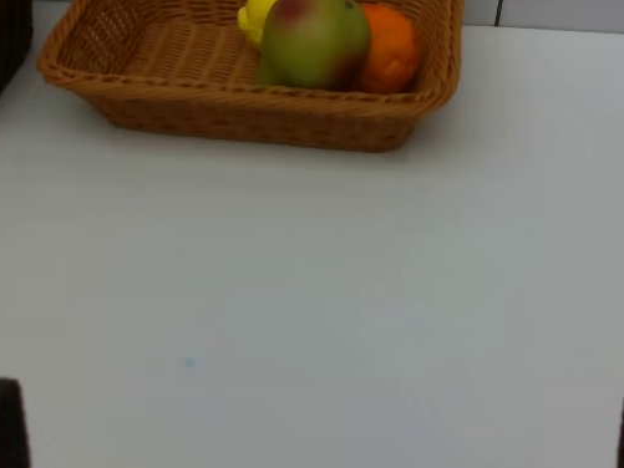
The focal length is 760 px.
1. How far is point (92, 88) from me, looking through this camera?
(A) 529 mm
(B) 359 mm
A
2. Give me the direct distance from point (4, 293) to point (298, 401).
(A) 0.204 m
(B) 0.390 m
A
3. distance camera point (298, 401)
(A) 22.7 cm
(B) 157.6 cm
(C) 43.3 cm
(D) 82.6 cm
C
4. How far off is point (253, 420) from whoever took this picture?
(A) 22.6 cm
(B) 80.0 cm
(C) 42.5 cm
C
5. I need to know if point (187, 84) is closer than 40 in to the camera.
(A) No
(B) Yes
B
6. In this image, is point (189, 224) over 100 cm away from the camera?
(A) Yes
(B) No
B
